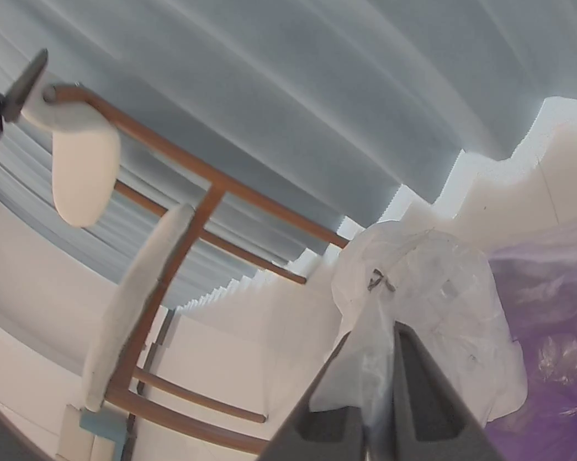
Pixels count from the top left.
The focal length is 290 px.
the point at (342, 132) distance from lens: 17 inches
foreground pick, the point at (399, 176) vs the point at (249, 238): the point at (399, 176)
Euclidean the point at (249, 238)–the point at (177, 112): 16 inches
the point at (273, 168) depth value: 23 inches
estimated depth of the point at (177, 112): 26 inches
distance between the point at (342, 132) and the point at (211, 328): 58 inches
